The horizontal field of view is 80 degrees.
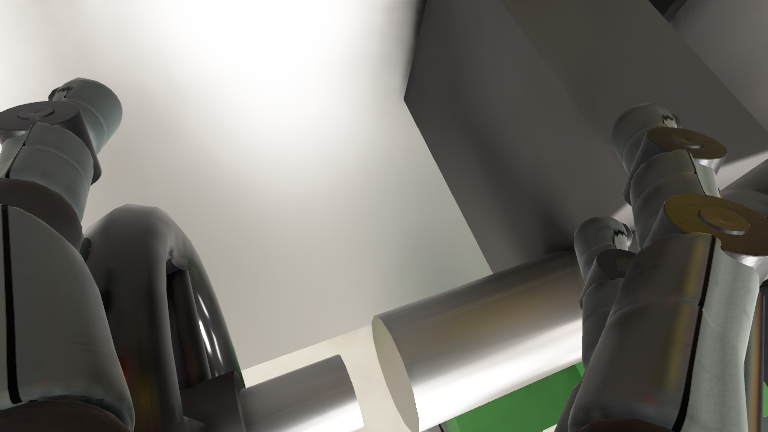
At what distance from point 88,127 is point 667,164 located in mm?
127

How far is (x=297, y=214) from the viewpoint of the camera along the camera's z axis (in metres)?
0.47

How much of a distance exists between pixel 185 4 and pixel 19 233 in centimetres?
20.9

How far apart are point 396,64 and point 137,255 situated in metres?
0.25

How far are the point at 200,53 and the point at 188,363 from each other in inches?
6.79

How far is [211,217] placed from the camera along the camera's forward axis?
41.4 cm

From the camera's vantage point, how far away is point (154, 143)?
1.016 ft

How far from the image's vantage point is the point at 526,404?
2437 mm

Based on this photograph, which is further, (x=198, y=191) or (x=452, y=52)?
(x=198, y=191)

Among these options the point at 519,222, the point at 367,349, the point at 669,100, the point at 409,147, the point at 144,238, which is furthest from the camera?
the point at 367,349

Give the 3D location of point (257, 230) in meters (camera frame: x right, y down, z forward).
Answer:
(-0.128, 0.015, 0.466)

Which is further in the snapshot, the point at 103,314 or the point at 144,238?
the point at 144,238

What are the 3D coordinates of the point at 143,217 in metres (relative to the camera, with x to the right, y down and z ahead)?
(-0.078, 0.000, 0.148)

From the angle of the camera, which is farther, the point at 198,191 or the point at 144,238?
the point at 198,191

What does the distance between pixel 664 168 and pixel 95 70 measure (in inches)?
10.66

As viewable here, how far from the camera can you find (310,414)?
0.574 ft

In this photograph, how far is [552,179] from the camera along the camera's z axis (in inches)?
8.73

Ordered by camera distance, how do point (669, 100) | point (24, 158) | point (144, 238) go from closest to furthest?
point (24, 158)
point (144, 238)
point (669, 100)

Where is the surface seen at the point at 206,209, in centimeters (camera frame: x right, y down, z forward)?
(-15.4, -0.6, 40.0)

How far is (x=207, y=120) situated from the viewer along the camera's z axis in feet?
1.02

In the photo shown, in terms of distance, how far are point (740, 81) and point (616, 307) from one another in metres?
0.35

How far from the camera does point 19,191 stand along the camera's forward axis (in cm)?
7.3

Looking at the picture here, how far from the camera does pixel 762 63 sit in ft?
1.00
